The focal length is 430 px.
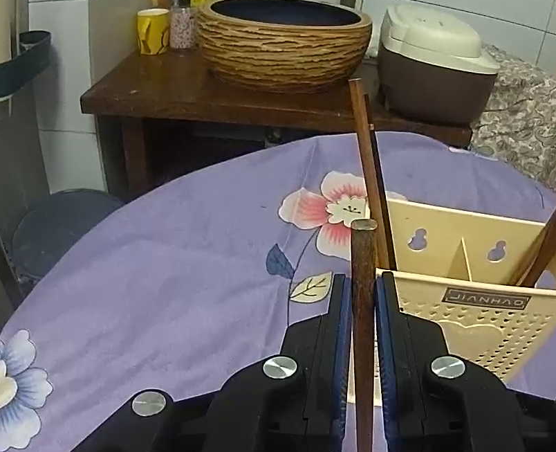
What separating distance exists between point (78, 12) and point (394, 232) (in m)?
0.782

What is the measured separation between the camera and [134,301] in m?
0.381

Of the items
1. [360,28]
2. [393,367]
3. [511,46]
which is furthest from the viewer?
[511,46]

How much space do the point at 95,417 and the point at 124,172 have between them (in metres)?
0.809

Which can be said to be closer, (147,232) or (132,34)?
(147,232)

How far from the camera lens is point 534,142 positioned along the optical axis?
2.419 feet

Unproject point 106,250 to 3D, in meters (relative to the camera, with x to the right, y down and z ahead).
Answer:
(-0.183, 0.029, 0.424)

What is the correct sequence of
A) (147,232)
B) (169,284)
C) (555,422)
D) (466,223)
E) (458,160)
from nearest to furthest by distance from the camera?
(555,422), (466,223), (169,284), (147,232), (458,160)

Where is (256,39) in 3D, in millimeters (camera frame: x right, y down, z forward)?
(-47, -331, 713)

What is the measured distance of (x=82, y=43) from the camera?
2.478ft

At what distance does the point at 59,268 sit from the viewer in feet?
1.316

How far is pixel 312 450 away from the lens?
6.6 cm

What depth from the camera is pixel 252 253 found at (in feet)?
1.450

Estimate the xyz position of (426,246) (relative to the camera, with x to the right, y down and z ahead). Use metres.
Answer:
(0.103, 0.015, 0.284)

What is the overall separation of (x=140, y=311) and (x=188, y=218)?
14.0 centimetres

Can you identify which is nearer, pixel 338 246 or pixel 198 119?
pixel 338 246

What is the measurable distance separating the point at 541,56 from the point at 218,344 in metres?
1.294

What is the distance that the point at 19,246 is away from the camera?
78.1cm

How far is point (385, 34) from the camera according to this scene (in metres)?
0.723

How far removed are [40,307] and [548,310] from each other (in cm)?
41.2

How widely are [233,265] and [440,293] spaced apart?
246 mm

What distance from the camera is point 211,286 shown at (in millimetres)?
403

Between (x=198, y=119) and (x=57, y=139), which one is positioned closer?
(x=198, y=119)
